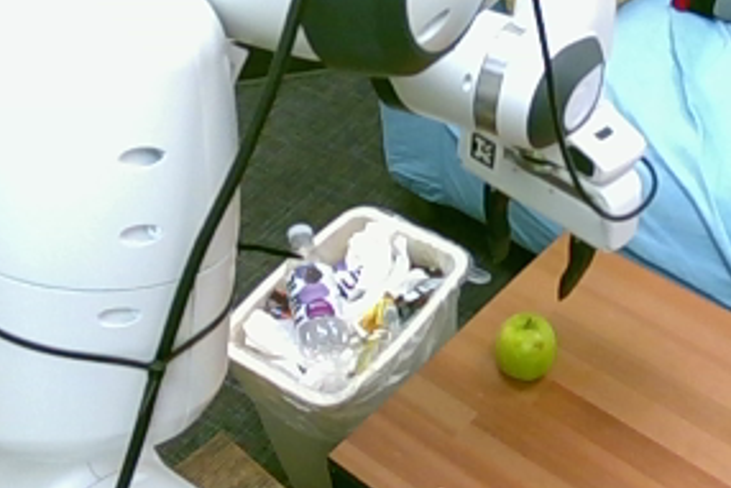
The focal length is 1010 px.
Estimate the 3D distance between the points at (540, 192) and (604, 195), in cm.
8.8
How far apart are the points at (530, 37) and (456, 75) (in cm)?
6.5
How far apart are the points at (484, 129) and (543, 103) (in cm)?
5.9
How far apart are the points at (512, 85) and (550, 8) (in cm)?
7.6
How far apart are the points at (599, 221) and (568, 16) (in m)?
0.202
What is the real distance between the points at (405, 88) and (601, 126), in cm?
19.6
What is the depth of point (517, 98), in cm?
78.2
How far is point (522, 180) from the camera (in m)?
0.982
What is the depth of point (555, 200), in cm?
96.1
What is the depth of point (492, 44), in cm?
79.2
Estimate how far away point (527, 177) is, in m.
0.975
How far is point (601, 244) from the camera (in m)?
0.940
